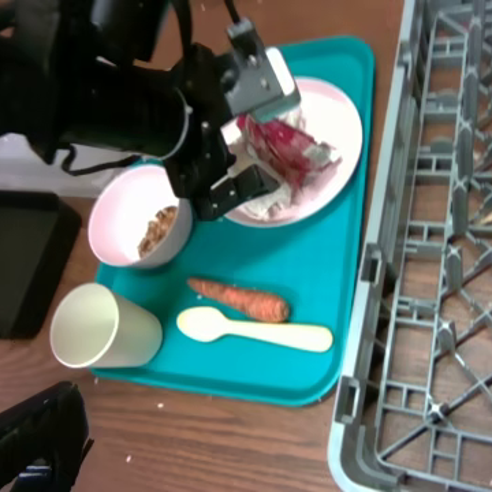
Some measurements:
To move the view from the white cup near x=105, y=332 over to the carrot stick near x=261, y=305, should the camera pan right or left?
right

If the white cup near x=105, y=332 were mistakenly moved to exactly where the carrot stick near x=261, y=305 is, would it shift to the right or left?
right

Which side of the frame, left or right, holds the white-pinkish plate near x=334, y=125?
right

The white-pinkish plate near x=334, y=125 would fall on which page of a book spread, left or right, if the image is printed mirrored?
left

